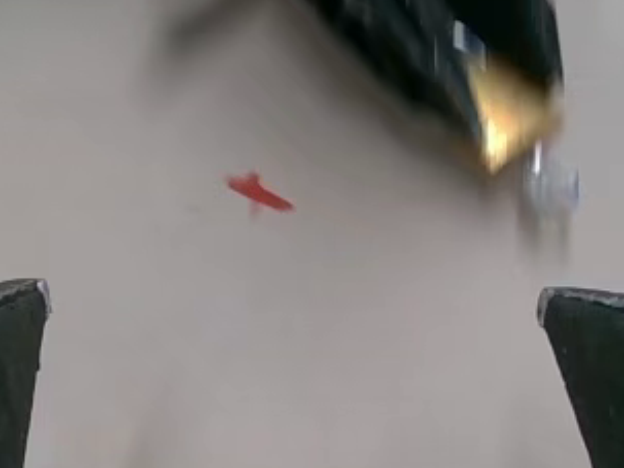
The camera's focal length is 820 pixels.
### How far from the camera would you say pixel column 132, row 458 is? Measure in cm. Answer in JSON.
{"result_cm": 14.9}

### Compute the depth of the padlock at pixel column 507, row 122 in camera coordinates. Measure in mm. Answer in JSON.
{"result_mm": 188}

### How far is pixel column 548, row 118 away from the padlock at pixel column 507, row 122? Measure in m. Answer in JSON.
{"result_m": 0.019}

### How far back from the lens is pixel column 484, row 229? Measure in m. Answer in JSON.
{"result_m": 0.189}

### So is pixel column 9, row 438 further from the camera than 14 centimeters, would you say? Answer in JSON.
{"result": false}

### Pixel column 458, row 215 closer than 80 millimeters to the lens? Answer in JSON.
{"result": false}

